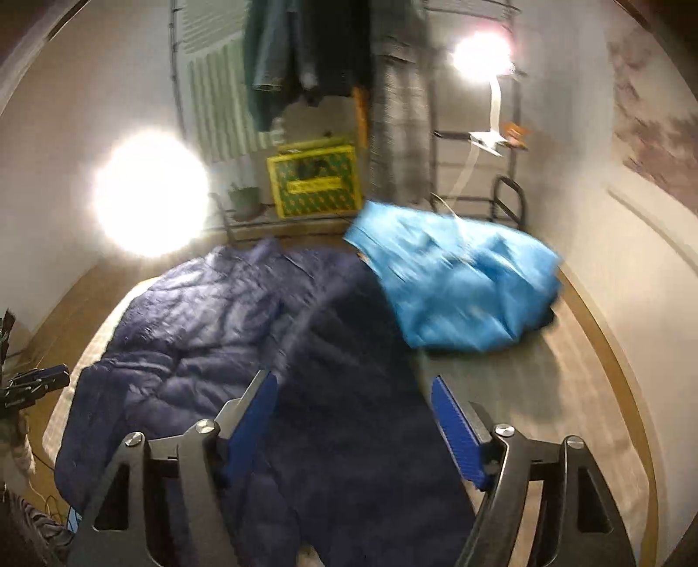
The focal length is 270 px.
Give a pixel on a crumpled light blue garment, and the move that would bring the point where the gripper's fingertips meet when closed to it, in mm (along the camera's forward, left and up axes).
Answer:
[463, 284], offset (227, -157, 59)

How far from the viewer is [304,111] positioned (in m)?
0.94

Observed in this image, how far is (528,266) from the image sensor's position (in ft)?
1.10

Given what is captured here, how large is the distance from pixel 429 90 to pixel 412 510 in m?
1.11

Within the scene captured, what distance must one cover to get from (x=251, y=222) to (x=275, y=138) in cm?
38.7

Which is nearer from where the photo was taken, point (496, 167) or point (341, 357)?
point (341, 357)

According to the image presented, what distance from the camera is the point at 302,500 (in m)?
0.22

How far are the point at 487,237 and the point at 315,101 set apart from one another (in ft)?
3.19

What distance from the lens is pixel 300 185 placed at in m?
0.97

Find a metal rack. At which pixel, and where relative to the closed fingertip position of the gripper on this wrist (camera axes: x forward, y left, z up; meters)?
[455, 135], offset (0.710, -0.404, 0.667)

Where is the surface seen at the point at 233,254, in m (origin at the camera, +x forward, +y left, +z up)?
(0.644, 0.299, 0.117)

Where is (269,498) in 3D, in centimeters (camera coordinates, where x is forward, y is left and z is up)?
(22.1, 8.5, -21.1)

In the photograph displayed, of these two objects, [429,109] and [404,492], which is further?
[429,109]

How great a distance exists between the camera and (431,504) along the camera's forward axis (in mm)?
203

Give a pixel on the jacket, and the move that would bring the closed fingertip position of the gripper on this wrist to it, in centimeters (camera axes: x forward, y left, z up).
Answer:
(227, 332), offset (29.6, 20.9, -1.8)

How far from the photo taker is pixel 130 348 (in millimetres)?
421

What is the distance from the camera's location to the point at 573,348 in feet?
1.16

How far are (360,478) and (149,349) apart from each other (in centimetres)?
44.7

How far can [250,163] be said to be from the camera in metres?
1.06

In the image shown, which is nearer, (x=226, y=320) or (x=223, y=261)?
(x=226, y=320)
